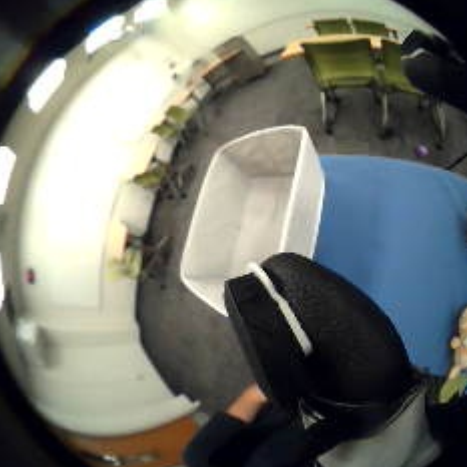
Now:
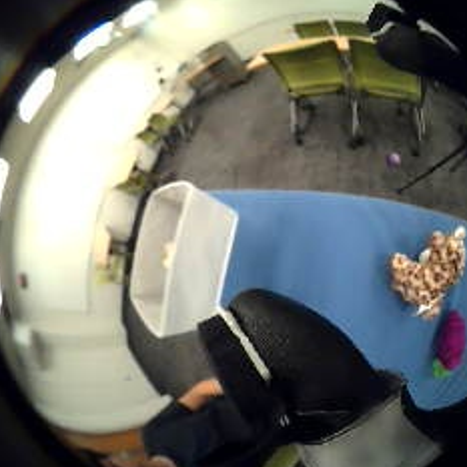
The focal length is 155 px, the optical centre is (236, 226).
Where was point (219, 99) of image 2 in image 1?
[236, 93]
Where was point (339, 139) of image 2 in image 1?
[369, 130]
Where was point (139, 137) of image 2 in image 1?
[154, 131]
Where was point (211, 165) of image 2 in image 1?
hidden
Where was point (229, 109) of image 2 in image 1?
[250, 102]
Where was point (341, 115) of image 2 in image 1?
[369, 108]
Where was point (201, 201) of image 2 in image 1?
[307, 146]
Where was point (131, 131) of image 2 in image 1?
[148, 124]
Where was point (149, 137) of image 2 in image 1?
[164, 131]
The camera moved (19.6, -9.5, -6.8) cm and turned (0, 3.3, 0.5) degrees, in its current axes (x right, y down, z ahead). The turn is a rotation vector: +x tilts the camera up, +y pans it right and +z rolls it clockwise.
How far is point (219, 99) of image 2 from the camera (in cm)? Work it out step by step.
In image 1: (236, 93)
Lens distortion: too large to triangulate
Depth ~ 236.3 cm
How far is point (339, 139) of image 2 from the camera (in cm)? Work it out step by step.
In image 1: (369, 130)
Lens distortion: too large to triangulate
Depth ~ 104.0 cm
